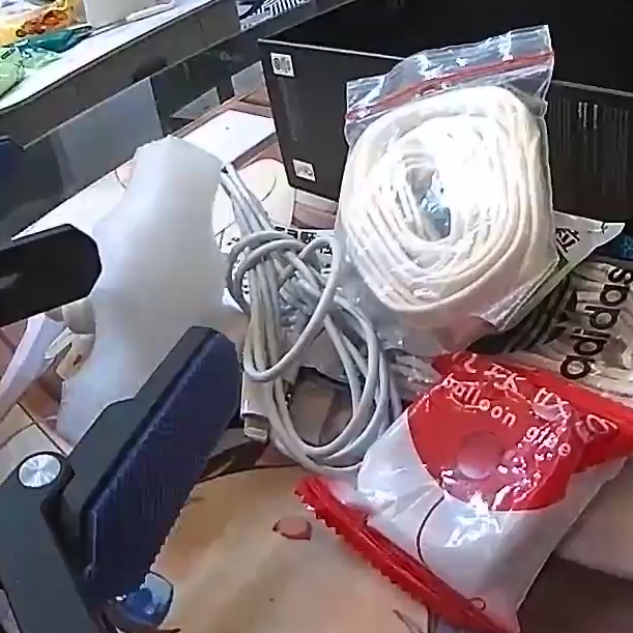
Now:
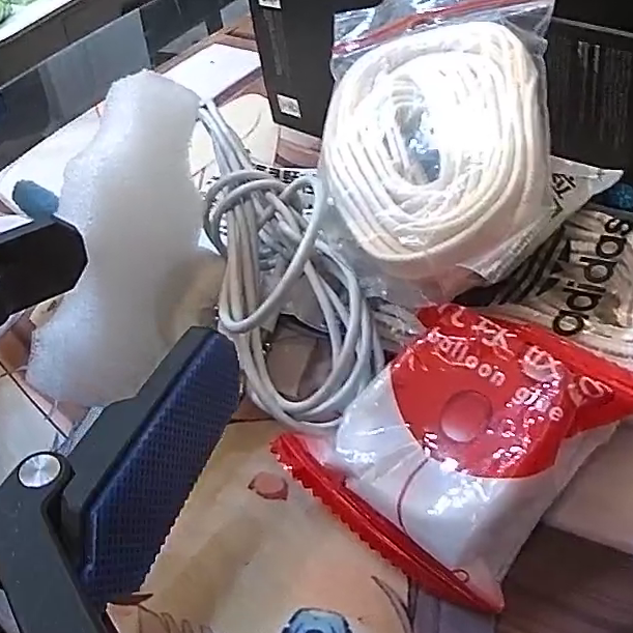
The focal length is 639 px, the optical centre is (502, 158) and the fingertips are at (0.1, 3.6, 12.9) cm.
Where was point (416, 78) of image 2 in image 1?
[426, 141]
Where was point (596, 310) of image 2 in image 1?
[601, 354]
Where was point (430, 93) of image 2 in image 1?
[439, 155]
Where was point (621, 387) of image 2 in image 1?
[626, 425]
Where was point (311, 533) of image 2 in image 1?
[334, 570]
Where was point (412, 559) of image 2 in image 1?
[431, 591]
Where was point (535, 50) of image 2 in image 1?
[537, 112]
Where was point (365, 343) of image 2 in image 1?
[383, 392]
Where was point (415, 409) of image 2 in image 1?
[431, 449]
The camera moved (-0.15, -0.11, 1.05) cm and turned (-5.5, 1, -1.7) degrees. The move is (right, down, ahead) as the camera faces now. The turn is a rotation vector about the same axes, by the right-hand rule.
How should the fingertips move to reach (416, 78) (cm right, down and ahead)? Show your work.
Same point in image 1: (426, 141)
Lens distortion: small
Corrected for the turn = (426, 141) rotated by (5.5, -1, 1.7) degrees = (416, 77)
Shift in y = 77 − 78 = -1 px, too small to triangulate
Estimated depth ≈ 17.3 cm
Right of the camera = (x − centre x) × depth / focal length = (416 − 502) × 17.3 / 639 = -2.3 cm
Down from the camera = (y − centre y) × depth / focal length = (78 − 158) × 17.3 / 639 = -2.2 cm
From the fingertips = (right, down, depth) − fingertips = (-2.3, -2.2, 17.3) − (0.1, 3.6, 12.9) = (-2.4, -5.8, 4.4) cm
Would closing now pinch that exact spot? no
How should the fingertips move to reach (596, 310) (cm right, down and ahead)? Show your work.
Same point in image 1: (601, 354)
Lens distortion: too large to triangulate
Estimated depth ≈ 15.6 cm
Right of the camera = (x − centre x) × depth / focal length = (596 − 502) × 15.6 / 639 = 2.3 cm
Down from the camera = (y − centre y) × depth / focal length = (310 − 158) × 15.6 / 639 = 3.7 cm
From the fingertips = (right, down, depth) − fingertips = (2.3, 3.7, 15.6) − (0.1, 3.6, 12.9) = (2.2, 0.1, 2.7) cm
Would closing now pinch that exact spot? no
